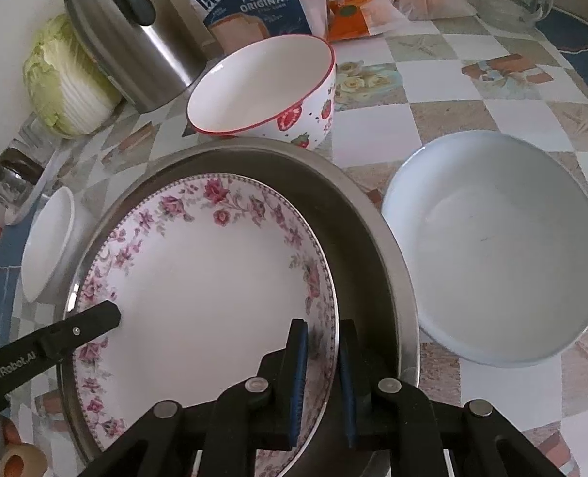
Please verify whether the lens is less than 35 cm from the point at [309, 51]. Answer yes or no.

yes

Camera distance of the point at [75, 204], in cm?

Its depth is about 21.4 cm.

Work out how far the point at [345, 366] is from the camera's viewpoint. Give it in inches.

Estimated at 3.4 in.

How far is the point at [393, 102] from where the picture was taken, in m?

Roughly 0.217 m from the viewpoint.

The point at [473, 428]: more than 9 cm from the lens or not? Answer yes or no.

no

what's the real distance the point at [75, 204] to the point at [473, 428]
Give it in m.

0.302 m or so.

